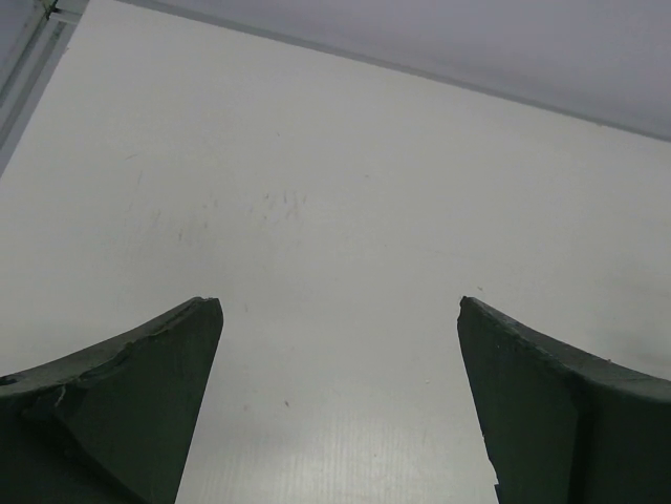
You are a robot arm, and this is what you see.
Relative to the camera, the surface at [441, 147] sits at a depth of 511 mm.
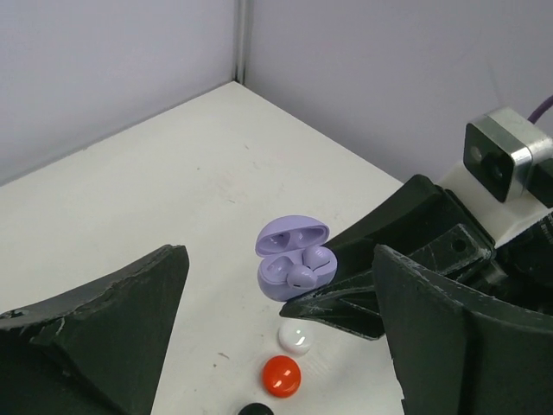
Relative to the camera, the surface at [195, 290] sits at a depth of 492 mm.
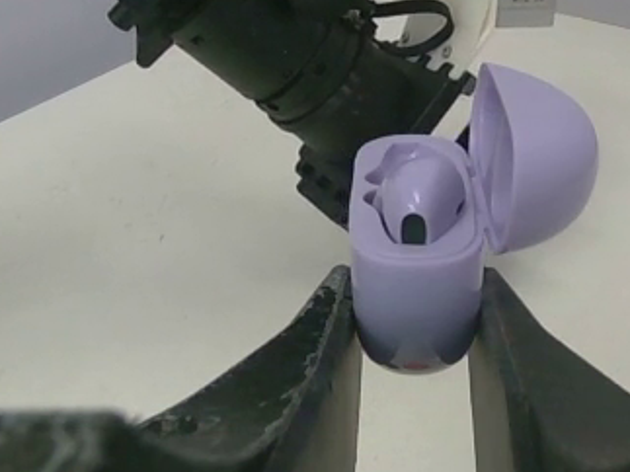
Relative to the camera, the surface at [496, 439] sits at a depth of 100 mm.
